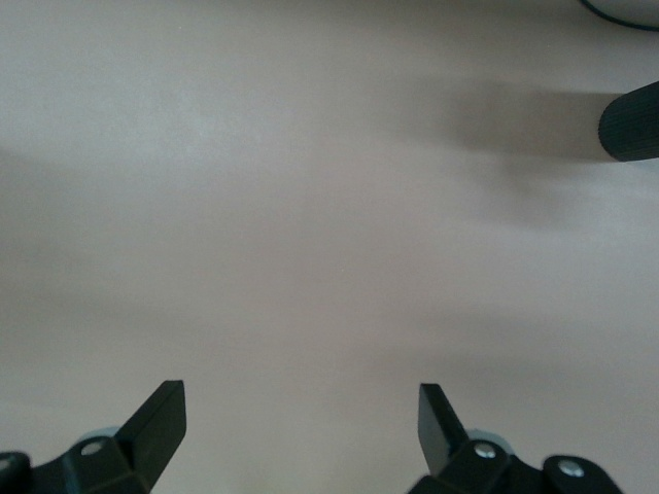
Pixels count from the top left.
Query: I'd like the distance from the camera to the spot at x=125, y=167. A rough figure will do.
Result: Roughly 59 cm.
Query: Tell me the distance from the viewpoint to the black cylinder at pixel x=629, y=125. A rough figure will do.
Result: Roughly 49 cm.
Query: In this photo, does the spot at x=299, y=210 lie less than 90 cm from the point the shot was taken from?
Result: Yes.
